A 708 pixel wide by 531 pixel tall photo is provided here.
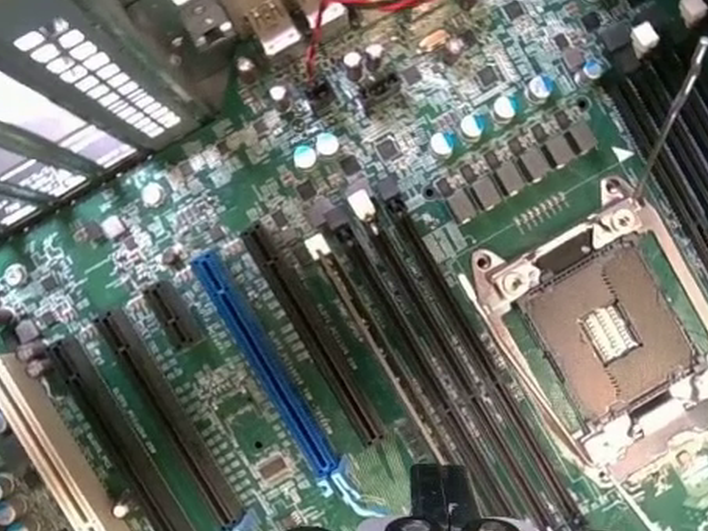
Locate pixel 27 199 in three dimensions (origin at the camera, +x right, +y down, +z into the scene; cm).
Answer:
(-11.1, -2.2, 21.8)

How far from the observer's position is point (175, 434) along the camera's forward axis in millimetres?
221

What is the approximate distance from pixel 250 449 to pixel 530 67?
0.18 metres

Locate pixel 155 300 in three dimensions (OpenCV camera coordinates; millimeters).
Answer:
(-70, 13, 222)

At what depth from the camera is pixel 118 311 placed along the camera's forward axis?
0.23 meters

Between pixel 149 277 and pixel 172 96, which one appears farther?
pixel 149 277

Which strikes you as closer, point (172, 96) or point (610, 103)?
point (172, 96)

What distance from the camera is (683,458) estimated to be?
0.22m

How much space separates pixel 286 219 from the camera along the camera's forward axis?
23.2 cm

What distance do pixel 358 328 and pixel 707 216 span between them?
0.14m

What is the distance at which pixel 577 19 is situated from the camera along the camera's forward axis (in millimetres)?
231

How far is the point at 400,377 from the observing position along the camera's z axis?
0.742 feet

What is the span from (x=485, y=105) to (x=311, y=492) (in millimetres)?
159

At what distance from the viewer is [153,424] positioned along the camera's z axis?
0.23m

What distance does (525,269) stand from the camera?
225 millimetres

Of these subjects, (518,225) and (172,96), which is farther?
(518,225)

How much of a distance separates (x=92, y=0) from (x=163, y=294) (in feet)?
0.35

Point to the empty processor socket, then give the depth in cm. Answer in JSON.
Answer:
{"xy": [607, 328], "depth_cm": 22.5}
